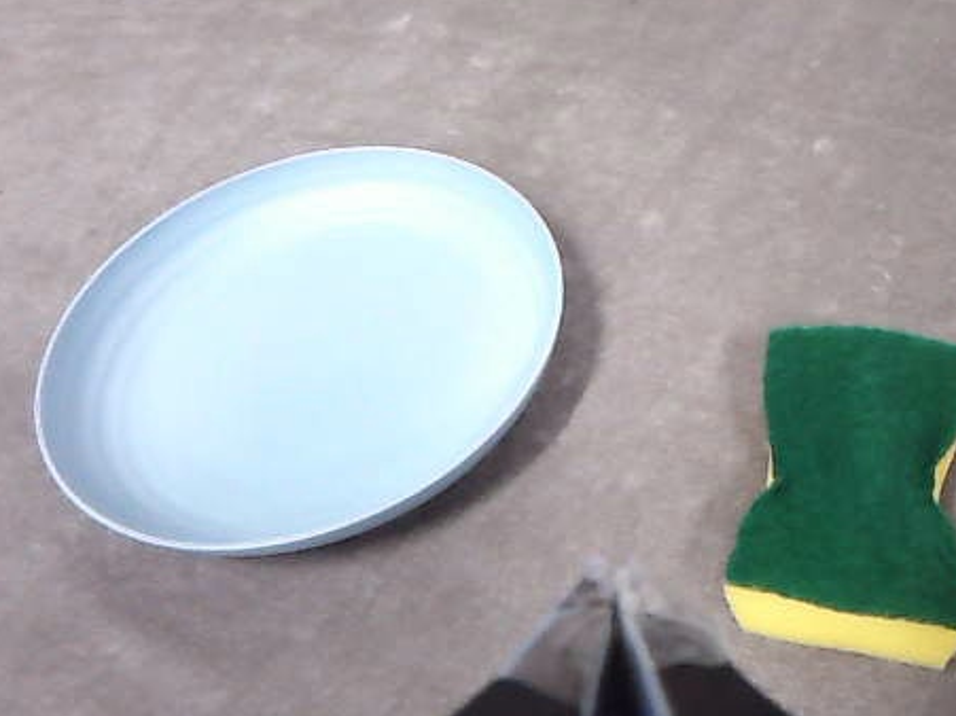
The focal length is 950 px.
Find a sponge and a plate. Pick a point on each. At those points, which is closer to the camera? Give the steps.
Sponge: at (846, 560), depth ≈ 26.9 cm
Plate: at (310, 346), depth ≈ 38.5 cm
Depths: 26.9 < 38.5
Closer: sponge
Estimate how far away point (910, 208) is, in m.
0.395
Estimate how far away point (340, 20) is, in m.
0.539
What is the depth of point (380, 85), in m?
0.497
